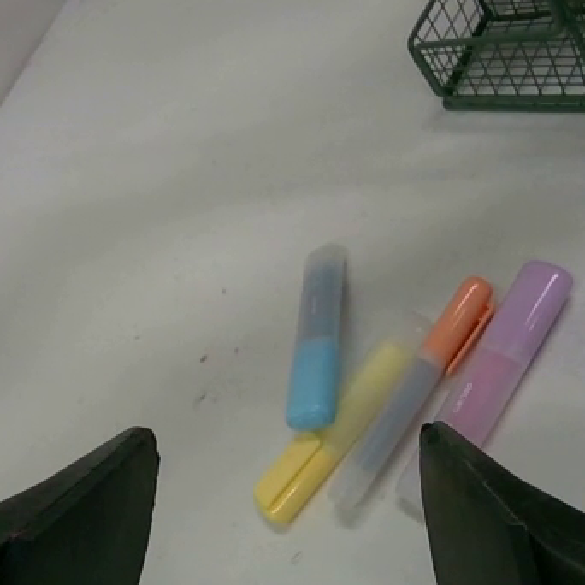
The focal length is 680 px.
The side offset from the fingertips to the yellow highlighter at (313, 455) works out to 0.007 metres to the right.
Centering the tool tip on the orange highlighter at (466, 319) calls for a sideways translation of 0.074 metres to the right.
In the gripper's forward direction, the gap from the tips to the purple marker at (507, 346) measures 0.101 metres.
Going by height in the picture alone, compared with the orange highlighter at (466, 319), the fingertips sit lower.
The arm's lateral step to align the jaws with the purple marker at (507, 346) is 0.087 metres to the right.
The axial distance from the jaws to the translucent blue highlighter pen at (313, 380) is 0.108 metres.
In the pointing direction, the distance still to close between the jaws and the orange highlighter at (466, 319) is 0.121 metres.
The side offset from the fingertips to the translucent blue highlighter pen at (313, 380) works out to 0.007 metres to the right.
